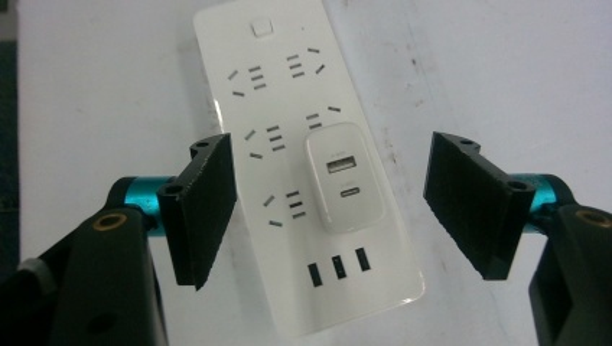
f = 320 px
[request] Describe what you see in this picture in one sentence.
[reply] A robot gripper's two dark fingers are open above a white power strip that lies at an angle on a pale surface, with a white USB charger plugged into one of its outlets.
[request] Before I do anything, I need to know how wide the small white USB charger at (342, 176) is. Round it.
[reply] 4 cm, roughly.
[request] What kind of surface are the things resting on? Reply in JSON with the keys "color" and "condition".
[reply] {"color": "white", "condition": "flat, with some dark scuff marks"}
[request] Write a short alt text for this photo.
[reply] A white power strip with a charger plugged into it, seen between two black gripper fingers.
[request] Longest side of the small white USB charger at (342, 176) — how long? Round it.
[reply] About 6 cm.
